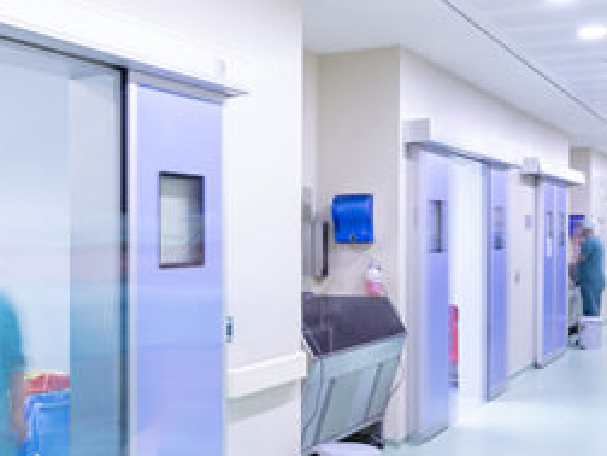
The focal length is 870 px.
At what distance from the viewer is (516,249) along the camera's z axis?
27.4ft

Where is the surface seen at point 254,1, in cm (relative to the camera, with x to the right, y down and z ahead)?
(-22, -100, 391)

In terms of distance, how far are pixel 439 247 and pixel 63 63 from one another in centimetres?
386

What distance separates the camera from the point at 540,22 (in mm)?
5195

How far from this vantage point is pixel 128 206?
9.35 feet

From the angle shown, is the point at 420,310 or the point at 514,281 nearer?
the point at 420,310

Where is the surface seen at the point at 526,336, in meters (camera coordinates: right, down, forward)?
(2.13, 1.06, 8.90)

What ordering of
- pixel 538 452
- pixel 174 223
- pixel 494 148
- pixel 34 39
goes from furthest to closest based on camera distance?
pixel 494 148 → pixel 538 452 → pixel 174 223 → pixel 34 39

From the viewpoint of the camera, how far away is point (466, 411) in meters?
6.83

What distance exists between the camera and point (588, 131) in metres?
10.7

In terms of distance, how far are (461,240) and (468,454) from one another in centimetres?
234

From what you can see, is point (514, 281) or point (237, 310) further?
point (514, 281)

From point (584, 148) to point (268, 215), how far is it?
31.3 feet

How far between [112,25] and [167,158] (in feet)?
1.85

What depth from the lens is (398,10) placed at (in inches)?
187

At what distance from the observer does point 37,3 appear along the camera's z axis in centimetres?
232

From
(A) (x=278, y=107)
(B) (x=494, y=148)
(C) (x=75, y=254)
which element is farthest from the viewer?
(B) (x=494, y=148)

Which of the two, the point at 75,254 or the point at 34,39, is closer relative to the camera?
the point at 75,254

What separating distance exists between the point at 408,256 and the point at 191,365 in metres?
2.71

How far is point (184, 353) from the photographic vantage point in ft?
10.3

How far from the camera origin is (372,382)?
16.7 ft

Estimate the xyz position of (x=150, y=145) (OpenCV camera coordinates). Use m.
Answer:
(-0.52, -0.28, 2.96)

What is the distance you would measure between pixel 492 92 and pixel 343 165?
8.02 feet
